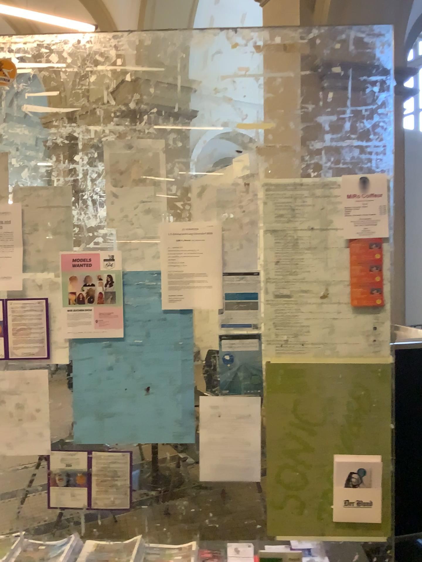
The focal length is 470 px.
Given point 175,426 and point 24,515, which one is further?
point 24,515

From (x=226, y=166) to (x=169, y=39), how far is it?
47cm

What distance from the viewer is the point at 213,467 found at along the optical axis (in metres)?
1.63

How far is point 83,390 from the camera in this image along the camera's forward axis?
164 cm

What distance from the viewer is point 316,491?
1608 mm

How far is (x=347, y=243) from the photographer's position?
1.57 metres

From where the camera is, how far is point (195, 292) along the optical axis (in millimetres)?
1577

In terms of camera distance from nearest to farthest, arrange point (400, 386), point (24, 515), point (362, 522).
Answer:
1. point (362, 522)
2. point (400, 386)
3. point (24, 515)

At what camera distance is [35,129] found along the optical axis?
162cm

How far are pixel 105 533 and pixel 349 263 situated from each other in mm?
1762

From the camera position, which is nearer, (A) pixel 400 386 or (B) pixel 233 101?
(B) pixel 233 101

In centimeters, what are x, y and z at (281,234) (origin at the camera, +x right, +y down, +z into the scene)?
(24, -14, 159)

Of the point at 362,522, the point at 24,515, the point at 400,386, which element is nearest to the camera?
the point at 362,522

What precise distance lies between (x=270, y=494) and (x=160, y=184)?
1.14m

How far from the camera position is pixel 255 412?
161cm

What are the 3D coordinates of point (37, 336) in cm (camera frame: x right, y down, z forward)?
(-60, 21, 161)

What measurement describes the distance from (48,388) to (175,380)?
1.48ft

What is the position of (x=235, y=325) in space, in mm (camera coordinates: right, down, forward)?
(86, 173, 1602)

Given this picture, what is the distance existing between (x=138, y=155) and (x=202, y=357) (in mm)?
731

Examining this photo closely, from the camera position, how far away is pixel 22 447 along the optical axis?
166cm

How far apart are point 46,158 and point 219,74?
0.66 meters

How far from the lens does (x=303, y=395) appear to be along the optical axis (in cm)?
161
